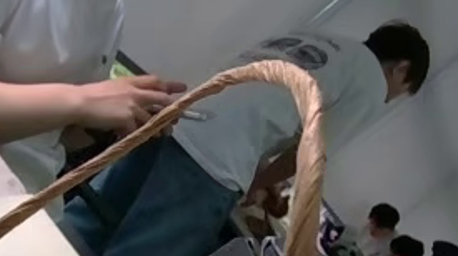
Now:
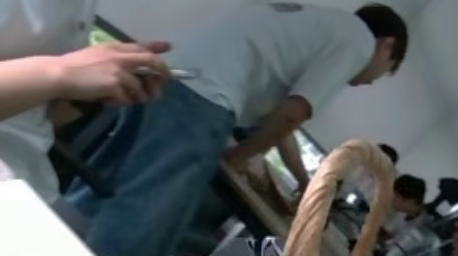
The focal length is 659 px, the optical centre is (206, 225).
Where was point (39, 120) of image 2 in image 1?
[53, 143]
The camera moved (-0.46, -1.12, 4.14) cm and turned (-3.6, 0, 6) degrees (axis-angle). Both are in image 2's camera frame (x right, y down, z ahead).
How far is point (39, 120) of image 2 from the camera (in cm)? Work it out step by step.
Same point in image 1: (53, 143)
Lens distortion: small
Corrected for the turn = (53, 143) rotated by (3.6, 0, -6) degrees = (42, 117)
Disparity in x = 42 - 39 = 3 px, too small to triangulate
Depth ≈ 104.0 cm
